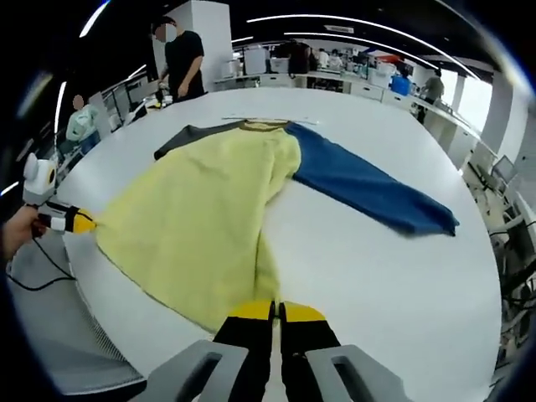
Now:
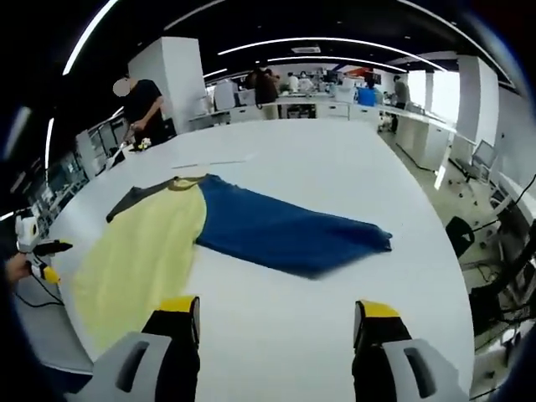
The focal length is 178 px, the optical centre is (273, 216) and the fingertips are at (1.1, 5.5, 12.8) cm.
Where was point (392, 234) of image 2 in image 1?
[458, 222]
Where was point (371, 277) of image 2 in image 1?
[446, 253]
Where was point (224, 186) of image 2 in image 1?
[313, 135]
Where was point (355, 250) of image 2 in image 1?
[432, 226]
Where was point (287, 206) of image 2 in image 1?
[376, 169]
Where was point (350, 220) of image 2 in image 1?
[431, 199]
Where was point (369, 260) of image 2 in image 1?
[439, 238]
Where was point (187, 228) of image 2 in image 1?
[280, 164]
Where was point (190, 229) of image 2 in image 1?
[284, 166]
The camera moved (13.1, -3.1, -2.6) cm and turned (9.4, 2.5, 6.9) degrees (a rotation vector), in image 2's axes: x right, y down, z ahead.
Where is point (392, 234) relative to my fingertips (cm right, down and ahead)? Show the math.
Same point in image 1: (458, 222)
Lens distortion: too large to triangulate
Depth by eye ≈ 20.6 cm
Right of the camera ≈ 16.4 cm
Down from the camera ≈ 2.4 cm
From the fingertips = (right, down, depth) - fingertips = (16.4, 2.4, 20.6) - (1.1, 5.5, 12.8) = (15.3, -3.1, 7.8) cm
Is that point where the fingertips would close? no
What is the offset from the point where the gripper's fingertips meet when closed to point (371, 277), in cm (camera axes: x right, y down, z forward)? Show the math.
Same point in image 1: (446, 253)
Lens distortion: too large to triangulate
Depth by eye ≈ 17.1 cm
Right of the camera ≈ 11.0 cm
Down from the camera ≈ 6.9 cm
From the fingertips = (right, down, depth) - fingertips = (11.0, 6.9, 17.1) - (1.1, 5.5, 12.8) = (9.9, 1.4, 4.3) cm
Is that point where the fingertips would close? no
